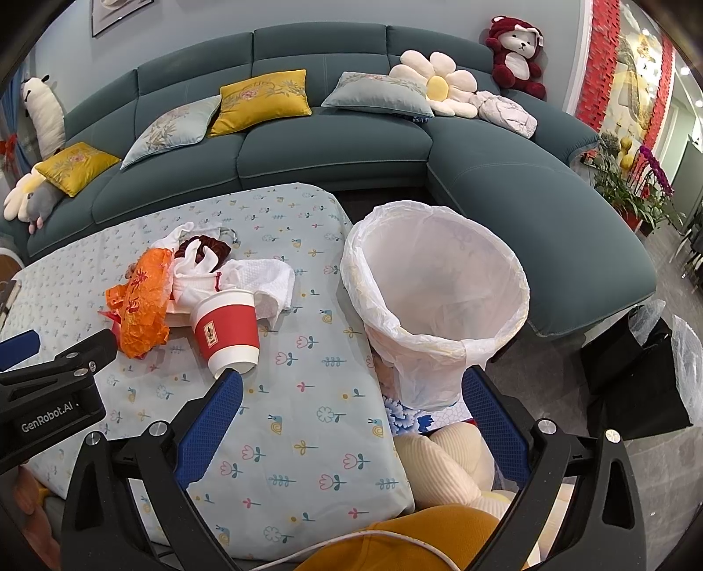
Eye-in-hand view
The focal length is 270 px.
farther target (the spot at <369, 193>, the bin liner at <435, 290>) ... spot at <369, 193>
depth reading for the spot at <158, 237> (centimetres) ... 41.3
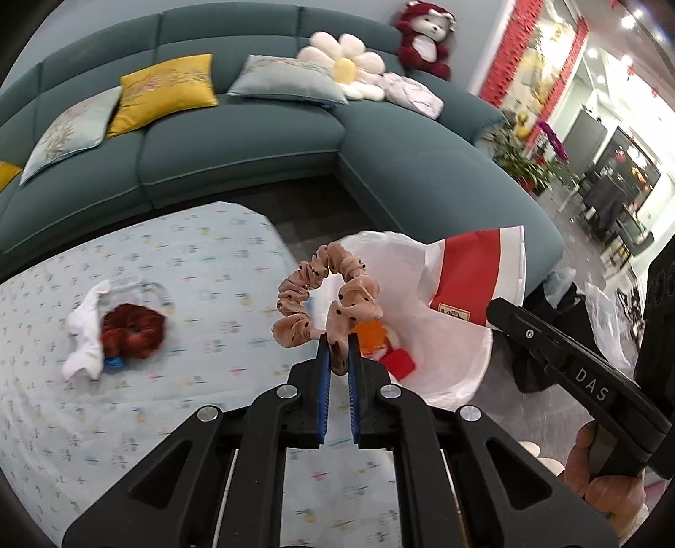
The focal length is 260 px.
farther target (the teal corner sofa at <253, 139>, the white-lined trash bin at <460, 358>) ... teal corner sofa
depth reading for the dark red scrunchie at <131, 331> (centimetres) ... 21.1
